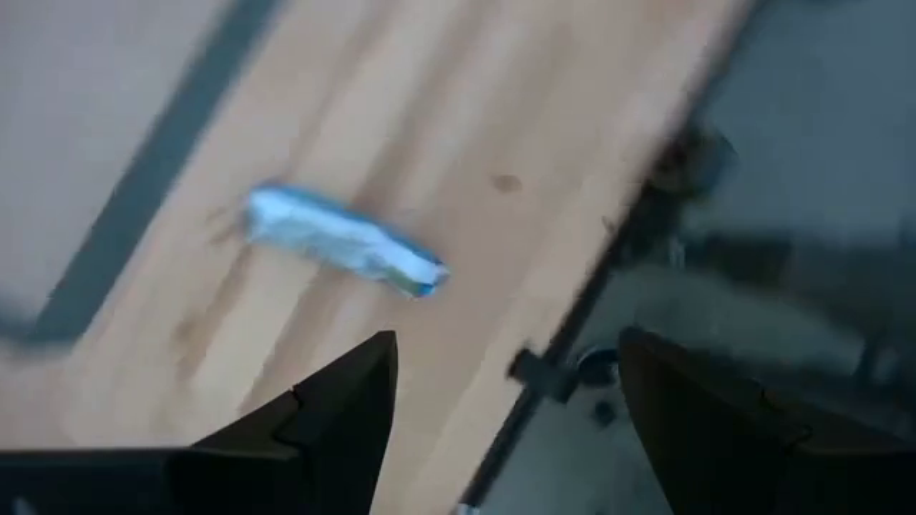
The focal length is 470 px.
Question: What distance separates the single blue bar @ x=345, y=243 from the camera?
A. 13.4 cm B. 20.1 cm C. 30.2 cm
Answer: C

Question: The single blue bar @ x=345, y=243: how long?
A. 6.2 cm B. 13.4 cm
Answer: B

